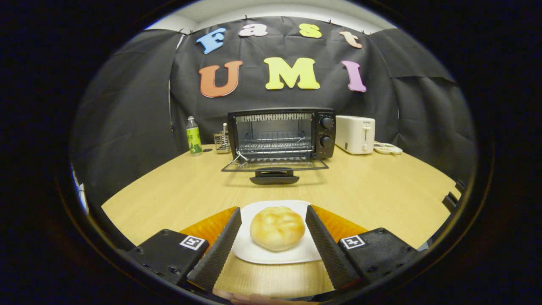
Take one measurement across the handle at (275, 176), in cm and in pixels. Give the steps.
Real size ≈ 9.3 cm
Edge pixels: (255, 176), (296, 176)
Size in pixels = 296 - 255 = 41 px
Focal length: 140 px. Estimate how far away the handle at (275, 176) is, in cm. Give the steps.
Depth = focal length * real size / size in pixels = 140 * 9.3 / 41 = 31.8 cm
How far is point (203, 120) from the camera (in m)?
0.79
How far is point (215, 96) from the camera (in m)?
0.75
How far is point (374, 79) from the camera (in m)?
0.67
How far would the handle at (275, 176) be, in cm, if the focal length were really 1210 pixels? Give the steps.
Depth = focal length * real size / size in pixels = 1210 * 9.3 / 41 = 274.5 cm
